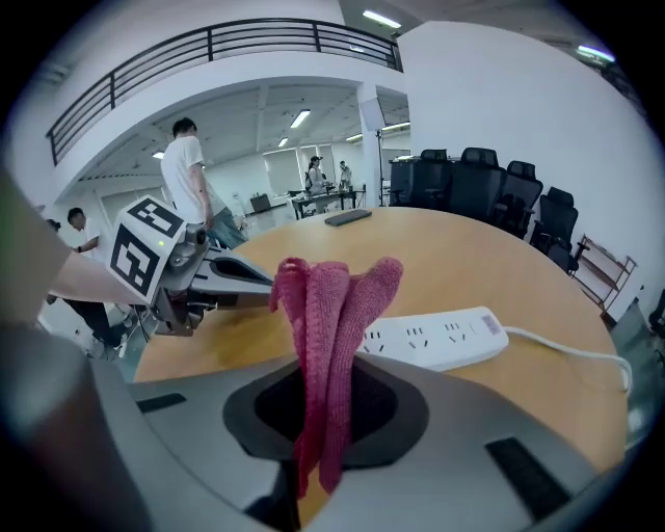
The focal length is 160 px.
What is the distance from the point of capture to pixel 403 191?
6.623ft

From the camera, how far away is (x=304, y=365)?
77 mm

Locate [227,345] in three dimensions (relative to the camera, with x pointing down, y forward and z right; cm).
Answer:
(10.6, 19.4, -14.9)

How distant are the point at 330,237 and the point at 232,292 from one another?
1.114 ft

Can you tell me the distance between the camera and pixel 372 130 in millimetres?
1729

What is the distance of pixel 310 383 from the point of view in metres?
0.073

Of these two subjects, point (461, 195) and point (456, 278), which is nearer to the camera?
point (456, 278)

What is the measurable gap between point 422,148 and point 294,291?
362.6cm

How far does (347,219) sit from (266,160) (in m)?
6.450

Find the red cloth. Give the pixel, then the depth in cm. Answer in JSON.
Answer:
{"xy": [330, 311], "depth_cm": 8.2}

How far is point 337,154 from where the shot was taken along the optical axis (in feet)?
17.016

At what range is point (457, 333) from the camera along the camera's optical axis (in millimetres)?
155

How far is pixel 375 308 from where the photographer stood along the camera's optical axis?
91 millimetres

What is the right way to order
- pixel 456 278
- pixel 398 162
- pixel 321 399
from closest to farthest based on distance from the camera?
1. pixel 321 399
2. pixel 456 278
3. pixel 398 162

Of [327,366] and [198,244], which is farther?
[198,244]

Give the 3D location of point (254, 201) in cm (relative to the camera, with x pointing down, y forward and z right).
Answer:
(-273.5, 534.8, -286.1)

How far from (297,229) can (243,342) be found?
45.0cm

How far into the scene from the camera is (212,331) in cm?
21.6
